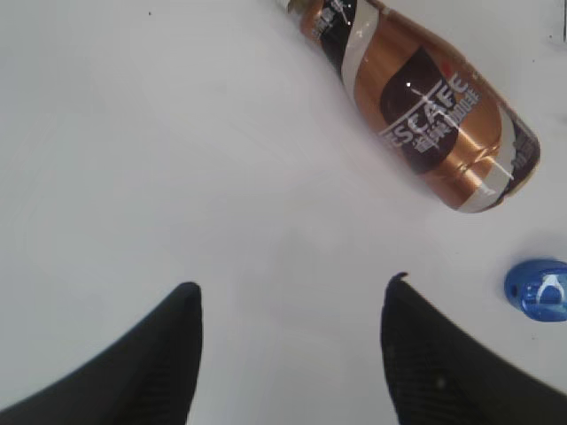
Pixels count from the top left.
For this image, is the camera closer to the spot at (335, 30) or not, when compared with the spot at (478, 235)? yes
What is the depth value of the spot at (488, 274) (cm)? 28.1 centimetres
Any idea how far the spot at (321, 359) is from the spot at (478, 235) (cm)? 12.8 centimetres
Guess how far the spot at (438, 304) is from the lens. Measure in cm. 28.3 centimetres
